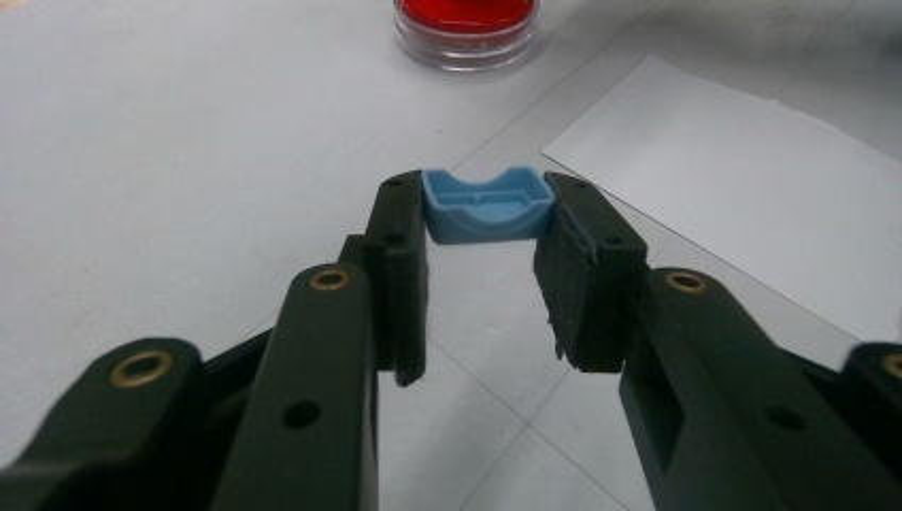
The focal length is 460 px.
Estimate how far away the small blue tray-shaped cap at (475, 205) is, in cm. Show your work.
Real size ≈ 2.8 cm
Opposite edges: (425, 208), (551, 202)
Size in pixels = sqrt((551 - 425)^2 + (208 - 202)^2) = 126 px
Distance = focal length * real size / size in pixels = 460 * 2.8 / 126 = 10.2 cm
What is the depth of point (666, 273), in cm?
8.1
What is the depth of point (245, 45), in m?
0.264
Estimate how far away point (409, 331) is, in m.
0.085
